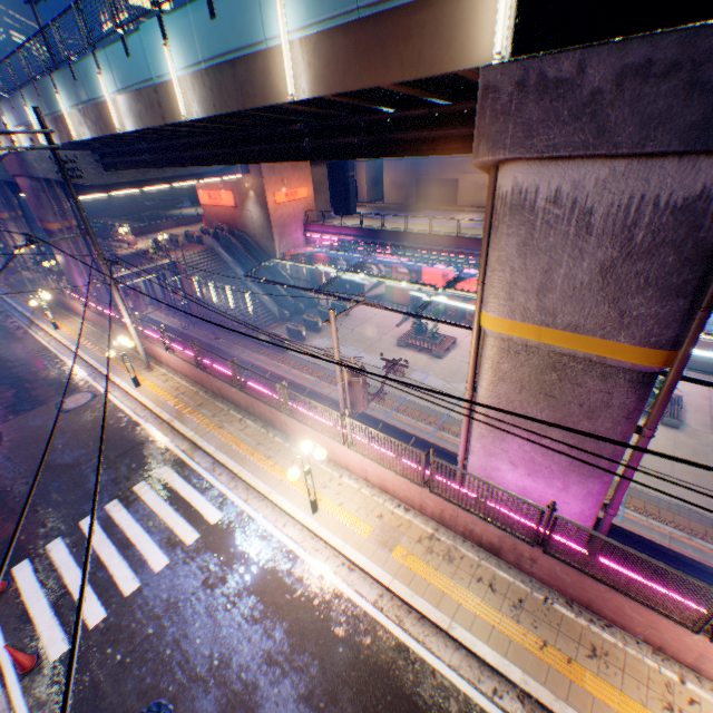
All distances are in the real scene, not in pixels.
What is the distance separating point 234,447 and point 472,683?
865 cm

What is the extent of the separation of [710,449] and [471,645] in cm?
1906

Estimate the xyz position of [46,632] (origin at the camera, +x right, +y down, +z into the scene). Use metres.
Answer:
(-6.69, 5.94, 7.68)

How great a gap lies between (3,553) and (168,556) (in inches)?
179

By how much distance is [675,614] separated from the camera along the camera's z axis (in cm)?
593

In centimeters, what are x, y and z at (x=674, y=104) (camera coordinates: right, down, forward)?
(400, -317, 448)

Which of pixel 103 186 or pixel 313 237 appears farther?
pixel 313 237

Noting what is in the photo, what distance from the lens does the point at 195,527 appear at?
31.5 feet

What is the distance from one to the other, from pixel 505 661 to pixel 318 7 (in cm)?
1339

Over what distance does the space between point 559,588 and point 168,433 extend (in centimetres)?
1247

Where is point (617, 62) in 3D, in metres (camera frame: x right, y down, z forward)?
(3.39, -3.81, 4.62)

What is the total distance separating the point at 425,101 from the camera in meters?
10.2

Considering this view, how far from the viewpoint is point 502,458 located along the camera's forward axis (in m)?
8.88

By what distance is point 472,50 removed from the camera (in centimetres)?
618

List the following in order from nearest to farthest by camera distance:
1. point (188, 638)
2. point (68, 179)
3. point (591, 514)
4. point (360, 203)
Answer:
point (188, 638) < point (591, 514) < point (68, 179) < point (360, 203)

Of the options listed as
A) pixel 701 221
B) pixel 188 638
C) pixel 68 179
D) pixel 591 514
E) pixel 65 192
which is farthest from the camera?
pixel 65 192

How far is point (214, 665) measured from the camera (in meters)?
6.98

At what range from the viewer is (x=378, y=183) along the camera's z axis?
5750cm

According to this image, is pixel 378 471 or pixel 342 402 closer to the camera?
pixel 378 471

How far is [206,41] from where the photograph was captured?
9.64 m

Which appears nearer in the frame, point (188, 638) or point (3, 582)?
point (188, 638)

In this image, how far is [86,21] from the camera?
12336mm

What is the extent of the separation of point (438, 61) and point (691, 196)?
4779 millimetres
